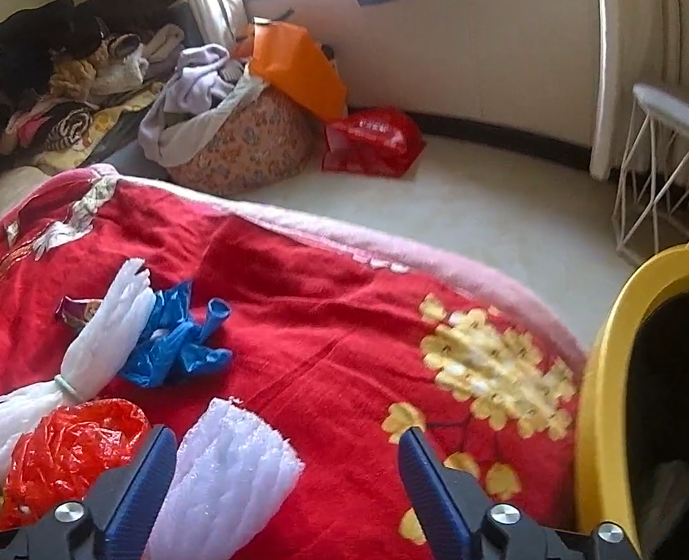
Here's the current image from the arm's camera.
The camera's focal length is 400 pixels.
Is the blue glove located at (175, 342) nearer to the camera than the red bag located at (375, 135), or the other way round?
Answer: blue glove
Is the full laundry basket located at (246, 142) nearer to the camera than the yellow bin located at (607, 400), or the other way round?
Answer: yellow bin
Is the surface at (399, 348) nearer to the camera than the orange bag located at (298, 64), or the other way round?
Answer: surface at (399, 348)
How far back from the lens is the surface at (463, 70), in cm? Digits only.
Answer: 117.9
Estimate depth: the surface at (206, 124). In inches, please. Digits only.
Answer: 46.4
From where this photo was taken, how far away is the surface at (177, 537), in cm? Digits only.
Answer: 10.2
